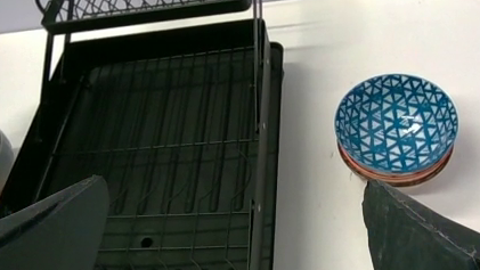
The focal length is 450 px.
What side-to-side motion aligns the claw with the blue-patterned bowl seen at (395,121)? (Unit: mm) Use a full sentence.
Seen from the wrist camera, the blue-patterned bowl seen at (395,121) is offset from the fingertips by 164 millimeters to the right.
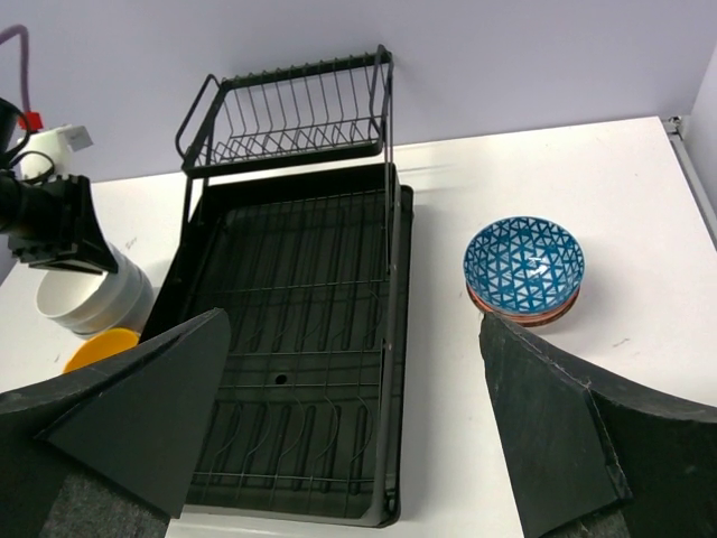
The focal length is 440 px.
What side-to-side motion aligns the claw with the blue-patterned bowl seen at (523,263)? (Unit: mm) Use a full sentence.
Seen from the wrist camera, the blue-patterned bowl seen at (523,263) is offset from the fingertips by 179 millimeters to the right.
